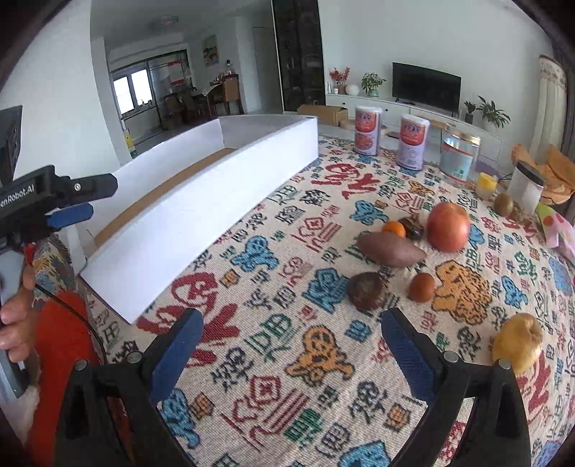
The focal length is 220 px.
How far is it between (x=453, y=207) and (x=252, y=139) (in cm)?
48.8

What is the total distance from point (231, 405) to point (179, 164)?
54.9 cm

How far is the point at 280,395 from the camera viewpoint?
0.515 ft

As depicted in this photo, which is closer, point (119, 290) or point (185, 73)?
point (119, 290)

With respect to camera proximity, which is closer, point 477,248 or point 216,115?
point 477,248

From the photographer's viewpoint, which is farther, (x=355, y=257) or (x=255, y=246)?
(x=255, y=246)

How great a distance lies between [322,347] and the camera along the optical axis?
7.36 inches

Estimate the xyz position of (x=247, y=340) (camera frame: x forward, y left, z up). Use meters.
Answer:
(0.197, 0.041, -0.090)

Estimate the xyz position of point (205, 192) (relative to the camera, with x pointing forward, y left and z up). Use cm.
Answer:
(25.6, 10.6, 6.8)

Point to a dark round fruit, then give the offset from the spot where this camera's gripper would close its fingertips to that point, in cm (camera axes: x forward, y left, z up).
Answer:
(367,290), offset (7.0, -7.2, -0.4)

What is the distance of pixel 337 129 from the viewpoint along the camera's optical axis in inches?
93.92

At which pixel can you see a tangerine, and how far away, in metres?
(394, 228), 0.252 metres

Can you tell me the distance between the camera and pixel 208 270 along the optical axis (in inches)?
10.42

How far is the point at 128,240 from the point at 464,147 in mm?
572

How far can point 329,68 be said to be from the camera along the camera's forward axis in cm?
224.8

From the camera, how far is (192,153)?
51.7 centimetres

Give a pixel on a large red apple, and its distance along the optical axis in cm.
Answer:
(447, 226), 22.7 cm

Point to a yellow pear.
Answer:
(518, 341)

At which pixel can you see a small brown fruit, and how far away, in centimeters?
(421, 286), 19.3 centimeters

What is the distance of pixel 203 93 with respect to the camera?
10.184 feet

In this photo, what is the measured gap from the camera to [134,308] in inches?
8.29

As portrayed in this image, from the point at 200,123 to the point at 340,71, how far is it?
281.0 cm
